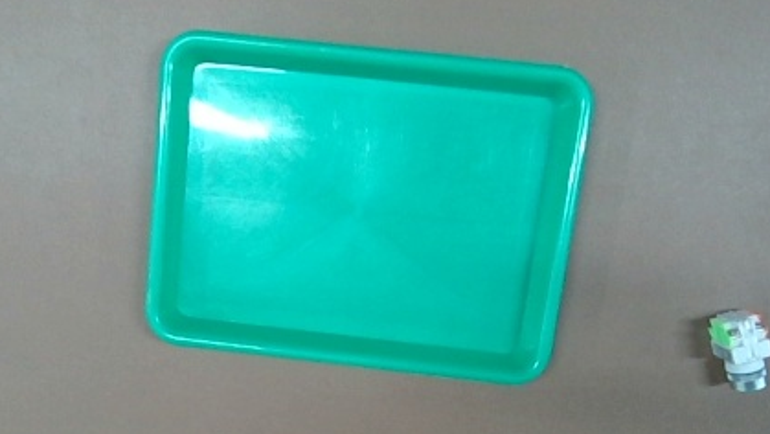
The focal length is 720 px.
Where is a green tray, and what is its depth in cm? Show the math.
Pixel: (364, 205)
Edge pixels: (154, 188), (570, 228)
Size in the image = √((570 − 154)² + (228 − 188)²) = 418 px
Actual size ≈ 33.4 cm
Distance from the camera = focal length × actual size ÷ size in the image = 720 × 33.4 ÷ 418 = 57.5 cm
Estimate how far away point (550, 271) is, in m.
0.569
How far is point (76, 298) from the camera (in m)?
0.623
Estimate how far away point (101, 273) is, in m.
0.618
